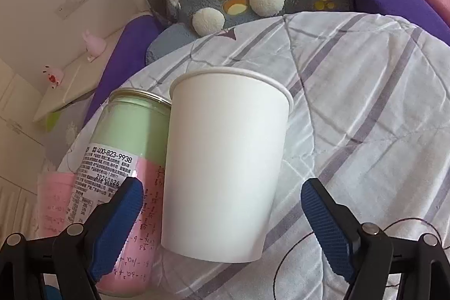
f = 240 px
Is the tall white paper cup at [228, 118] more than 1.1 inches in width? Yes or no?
yes
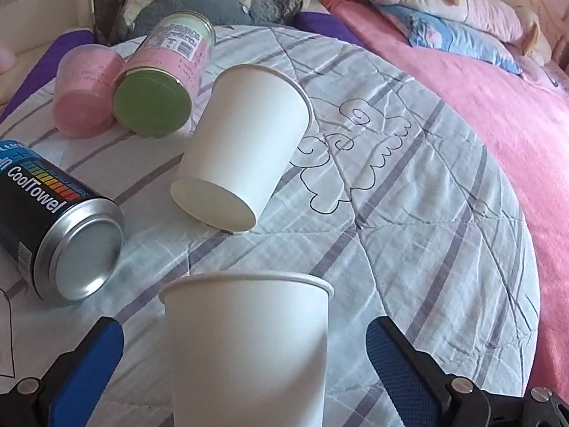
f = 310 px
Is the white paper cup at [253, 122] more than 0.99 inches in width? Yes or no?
yes
